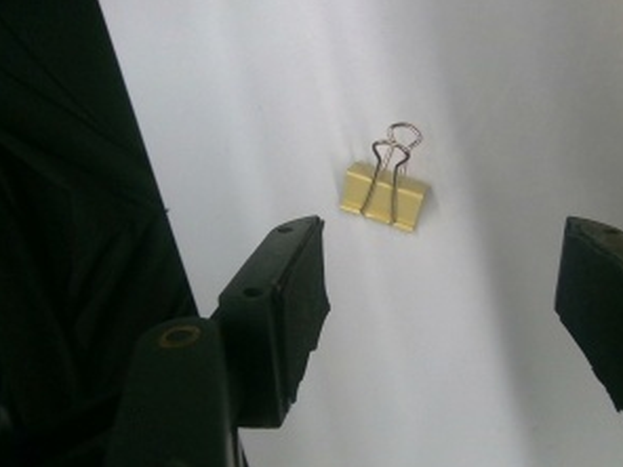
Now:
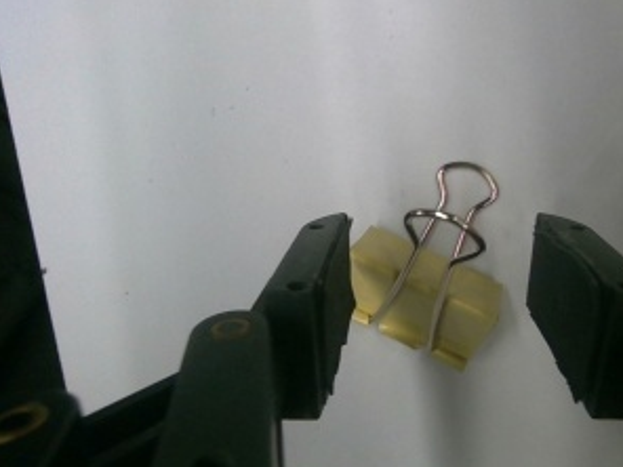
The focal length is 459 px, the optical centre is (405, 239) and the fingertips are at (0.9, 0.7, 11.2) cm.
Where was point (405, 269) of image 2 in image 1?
[374, 176]
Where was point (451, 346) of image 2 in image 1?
[402, 216]
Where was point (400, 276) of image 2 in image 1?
[373, 181]
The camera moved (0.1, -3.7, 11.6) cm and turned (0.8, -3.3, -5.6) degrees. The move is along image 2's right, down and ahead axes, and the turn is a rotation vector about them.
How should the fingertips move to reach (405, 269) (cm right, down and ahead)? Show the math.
Match in image 1: (374, 176)
Lens distortion: small
With the camera's turn undone = (374, 176) rotated by (-0.8, 3.3, 5.6) degrees = (406, 181)
Disparity in y = 181 − 269 = -88 px
Pixels from centre = 181 − 239 = -58 px
Depth = (focal length × move down − pixels from centre × move ahead) / disparity = (459 × (-3.7) − (-58) × 11.6) / (-88) = (-1698.3 − (-672.8)) / (-88) = -1025.5 / (-88) = 11.7 cm
Right of the camera = (x − centre x) × depth / focal length = (405 − 405) × 11.7 / 459 = 0.0 cm
Down from the camera = (y − centre y) × depth / focal length = (269 − 239) × 11.7 / 459 = 0.8 cm
Offset = (right, down, depth) − fingertips = (0.0, 0.8, 11.7) − (0.9, 0.7, 11.2) = (-0.9, 0.1, 0.5) cm
If I closed now, would that point be between the fingertips? yes
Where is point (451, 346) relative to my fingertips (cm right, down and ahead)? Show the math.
Match in image 1: (402, 216)
Lens distortion: small
With the camera's turn undone = (402, 216) rotated by (-0.8, 3.3, 5.6) degrees = (430, 223)
Disparity in y = 223 − 346 = -123 px
Pixels from centre = 223 − 239 = -16 px
Depth = (focal length × move down − pixels from centre × move ahead) / disparity = (459 × (-3.7) − (-16) × 11.6) / (-123) = (-1698.3 − (-185.6)) / (-123) = -1512.7 / (-123) = 12.3 cm
Right of the camera = (x − centre x) × depth / focal length = (451 − 405) × 12.3 / 459 = 1.2 cm
Down from the camera = (y − centre y) × depth / focal length = (346 − 239) × 12.3 / 459 = 2.9 cm
Offset = (right, down, depth) − fingertips = (1.2, 2.9, 12.3) − (0.9, 0.7, 11.2) = (0.3, 2.2, 1.1) cm
If I closed now, would that point be between the fingertips? no
